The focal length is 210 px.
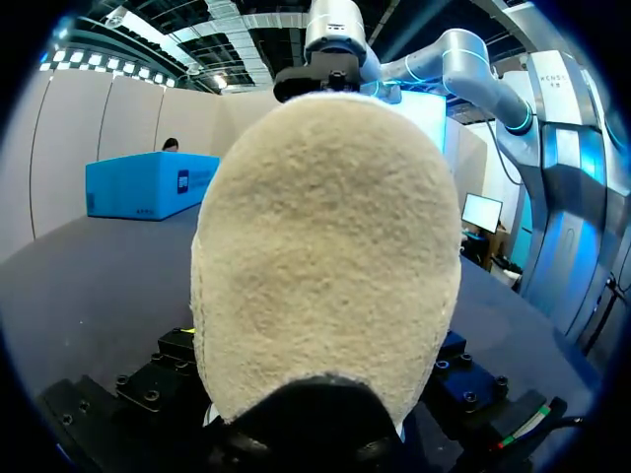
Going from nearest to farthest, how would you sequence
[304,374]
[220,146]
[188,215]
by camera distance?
[304,374], [188,215], [220,146]

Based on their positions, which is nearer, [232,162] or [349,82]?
[232,162]

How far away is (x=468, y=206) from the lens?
6.851ft

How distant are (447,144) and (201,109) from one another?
3044 millimetres

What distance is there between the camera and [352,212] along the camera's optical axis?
4.3cm

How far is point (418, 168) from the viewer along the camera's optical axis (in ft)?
0.140

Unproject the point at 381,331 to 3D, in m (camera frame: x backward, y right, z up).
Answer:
(-0.043, 0.015, -0.021)

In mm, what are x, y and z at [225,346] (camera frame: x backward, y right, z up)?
(-44, -22, -26)

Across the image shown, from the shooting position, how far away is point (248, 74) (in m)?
3.718

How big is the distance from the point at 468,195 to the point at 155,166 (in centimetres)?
292.0

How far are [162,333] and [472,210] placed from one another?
9.365ft

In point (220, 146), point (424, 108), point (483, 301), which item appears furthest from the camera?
point (220, 146)

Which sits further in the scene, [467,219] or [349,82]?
[467,219]

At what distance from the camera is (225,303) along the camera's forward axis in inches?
1.76

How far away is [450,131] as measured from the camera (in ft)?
5.947

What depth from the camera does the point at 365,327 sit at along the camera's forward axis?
1.67 inches

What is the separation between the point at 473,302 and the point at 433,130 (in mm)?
1802

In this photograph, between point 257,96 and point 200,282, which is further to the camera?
point 257,96

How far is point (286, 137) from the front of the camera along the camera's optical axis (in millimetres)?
41

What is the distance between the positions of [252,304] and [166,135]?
8.975 feet

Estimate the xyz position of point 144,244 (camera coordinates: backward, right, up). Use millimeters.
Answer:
(-230, -247, -6)

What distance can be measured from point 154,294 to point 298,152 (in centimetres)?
18.7

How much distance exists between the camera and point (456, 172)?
6.506ft
